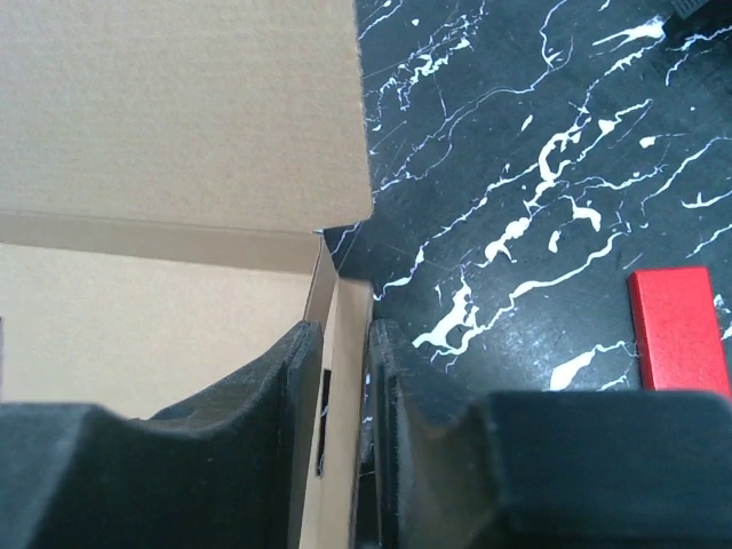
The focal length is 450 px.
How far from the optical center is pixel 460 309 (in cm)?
23.1

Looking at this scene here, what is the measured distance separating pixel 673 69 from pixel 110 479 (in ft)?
0.945

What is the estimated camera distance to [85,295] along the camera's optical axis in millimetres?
243

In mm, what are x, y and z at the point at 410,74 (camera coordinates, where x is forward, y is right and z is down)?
(273, 26, -124)

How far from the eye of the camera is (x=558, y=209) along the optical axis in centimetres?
22.8

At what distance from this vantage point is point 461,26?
27.0cm

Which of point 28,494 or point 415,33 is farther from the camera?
point 415,33

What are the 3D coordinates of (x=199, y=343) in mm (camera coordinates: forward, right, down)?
(223, -83, 32)

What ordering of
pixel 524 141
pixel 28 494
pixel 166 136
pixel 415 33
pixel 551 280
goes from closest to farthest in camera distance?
1. pixel 28 494
2. pixel 166 136
3. pixel 551 280
4. pixel 524 141
5. pixel 415 33

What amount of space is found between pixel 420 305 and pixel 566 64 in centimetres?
15.5

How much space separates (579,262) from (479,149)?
81mm

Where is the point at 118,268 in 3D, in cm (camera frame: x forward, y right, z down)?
(24.1, -13.4, -0.6)

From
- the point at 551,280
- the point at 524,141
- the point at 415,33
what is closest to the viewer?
the point at 551,280

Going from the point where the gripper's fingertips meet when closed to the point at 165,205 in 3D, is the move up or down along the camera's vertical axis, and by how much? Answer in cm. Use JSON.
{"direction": "up", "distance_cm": 4.6}

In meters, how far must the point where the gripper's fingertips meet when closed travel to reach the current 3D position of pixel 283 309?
0.078

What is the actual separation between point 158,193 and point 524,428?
173 millimetres

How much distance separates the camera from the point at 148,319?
23.3 centimetres

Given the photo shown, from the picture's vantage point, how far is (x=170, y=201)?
17.5 cm

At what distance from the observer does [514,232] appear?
0.232 metres

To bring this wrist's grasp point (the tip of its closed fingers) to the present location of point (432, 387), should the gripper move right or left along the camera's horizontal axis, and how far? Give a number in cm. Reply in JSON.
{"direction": "right", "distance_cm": 2.1}

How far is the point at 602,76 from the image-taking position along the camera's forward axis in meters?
0.237

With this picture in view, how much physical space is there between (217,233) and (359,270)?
0.284 ft

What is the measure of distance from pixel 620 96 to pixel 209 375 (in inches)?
9.97

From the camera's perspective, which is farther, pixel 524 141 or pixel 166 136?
pixel 524 141

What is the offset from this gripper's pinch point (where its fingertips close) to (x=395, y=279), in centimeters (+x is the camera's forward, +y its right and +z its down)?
(9.6, 2.3, -1.6)

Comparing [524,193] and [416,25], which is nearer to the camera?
[524,193]

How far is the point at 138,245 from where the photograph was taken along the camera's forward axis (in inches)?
8.71
